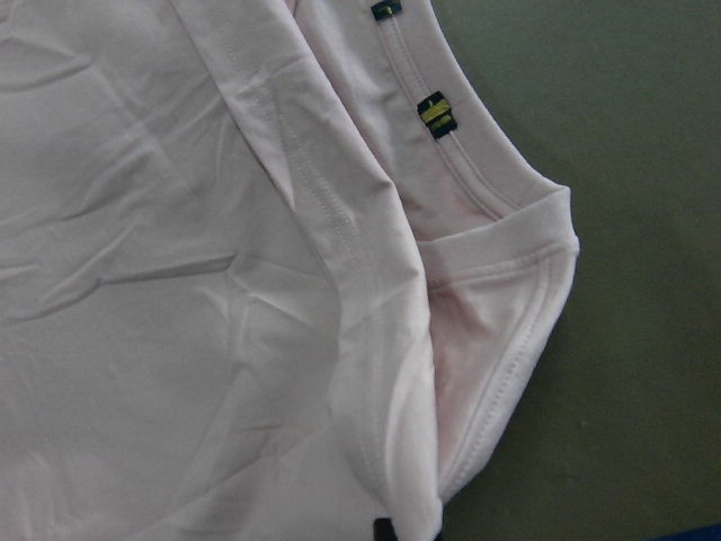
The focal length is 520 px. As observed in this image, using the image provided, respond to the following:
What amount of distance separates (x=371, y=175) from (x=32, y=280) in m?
0.186

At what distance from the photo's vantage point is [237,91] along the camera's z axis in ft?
0.766

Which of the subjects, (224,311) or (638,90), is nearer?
(638,90)

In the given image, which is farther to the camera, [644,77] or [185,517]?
[185,517]

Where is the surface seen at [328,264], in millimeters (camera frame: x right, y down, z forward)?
(-15, -2, 226)

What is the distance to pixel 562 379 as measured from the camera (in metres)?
0.219

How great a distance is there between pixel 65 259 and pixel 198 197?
7.9 centimetres

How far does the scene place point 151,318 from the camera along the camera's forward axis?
0.837 ft

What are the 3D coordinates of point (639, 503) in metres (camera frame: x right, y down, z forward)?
(0.116, 0.098, 0.216)

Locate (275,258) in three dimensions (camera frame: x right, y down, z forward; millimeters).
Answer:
(-40, -5, 239)

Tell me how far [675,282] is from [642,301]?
0.56 inches

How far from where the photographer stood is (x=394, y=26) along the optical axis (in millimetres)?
221

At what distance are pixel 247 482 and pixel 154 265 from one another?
0.112m

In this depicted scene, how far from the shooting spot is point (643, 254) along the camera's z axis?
0.687 ft

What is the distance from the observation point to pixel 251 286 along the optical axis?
24.2cm

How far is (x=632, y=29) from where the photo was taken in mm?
205

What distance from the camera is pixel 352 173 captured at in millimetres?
216

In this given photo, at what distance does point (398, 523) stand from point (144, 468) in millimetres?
163

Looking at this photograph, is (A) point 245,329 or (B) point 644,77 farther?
(A) point 245,329

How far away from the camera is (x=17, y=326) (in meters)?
0.271

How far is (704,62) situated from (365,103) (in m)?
0.133
